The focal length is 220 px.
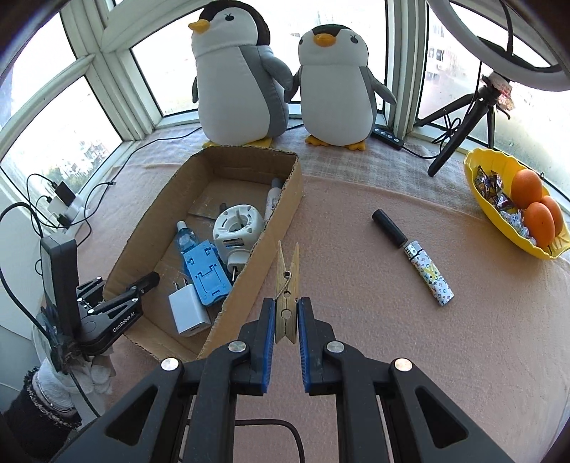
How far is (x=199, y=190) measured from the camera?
0.32m

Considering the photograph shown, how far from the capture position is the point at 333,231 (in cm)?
26.2

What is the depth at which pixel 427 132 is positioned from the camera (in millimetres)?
322

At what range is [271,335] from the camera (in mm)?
88

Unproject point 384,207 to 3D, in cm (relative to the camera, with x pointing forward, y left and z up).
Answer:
(26.8, -13.0, 5.3)

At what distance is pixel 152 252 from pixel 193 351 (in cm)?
14.7

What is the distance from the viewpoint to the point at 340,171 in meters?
0.32

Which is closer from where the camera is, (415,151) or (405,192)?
(405,192)

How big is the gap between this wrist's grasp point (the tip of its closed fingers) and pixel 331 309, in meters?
0.10

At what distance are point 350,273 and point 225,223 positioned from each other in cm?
14.6

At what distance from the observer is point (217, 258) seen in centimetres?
23.9

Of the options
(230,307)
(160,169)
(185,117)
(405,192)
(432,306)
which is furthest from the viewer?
(185,117)

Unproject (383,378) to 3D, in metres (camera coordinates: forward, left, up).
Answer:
(0.062, -0.034, -0.046)

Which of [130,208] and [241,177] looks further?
[130,208]

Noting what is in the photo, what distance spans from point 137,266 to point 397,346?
321 mm

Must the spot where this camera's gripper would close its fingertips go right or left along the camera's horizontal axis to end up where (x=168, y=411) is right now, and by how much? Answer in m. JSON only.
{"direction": "left", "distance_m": 0.036}

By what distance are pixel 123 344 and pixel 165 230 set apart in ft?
0.59

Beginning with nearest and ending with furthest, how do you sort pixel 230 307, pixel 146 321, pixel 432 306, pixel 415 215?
pixel 230 307, pixel 432 306, pixel 146 321, pixel 415 215

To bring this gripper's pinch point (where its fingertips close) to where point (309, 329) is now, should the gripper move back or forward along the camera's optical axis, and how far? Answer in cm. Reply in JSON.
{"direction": "back", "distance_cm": 4.1}

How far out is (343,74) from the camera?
230 millimetres

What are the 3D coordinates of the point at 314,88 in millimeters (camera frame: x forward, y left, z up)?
(266, -42, 237)

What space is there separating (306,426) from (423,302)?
17.6 cm

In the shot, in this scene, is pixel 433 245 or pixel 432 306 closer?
pixel 432 306

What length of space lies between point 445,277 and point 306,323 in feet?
0.69

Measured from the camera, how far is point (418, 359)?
17.3cm

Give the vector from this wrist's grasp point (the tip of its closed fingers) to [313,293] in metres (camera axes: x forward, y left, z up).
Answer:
(0.099, -0.028, -0.012)

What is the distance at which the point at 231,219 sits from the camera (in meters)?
0.23
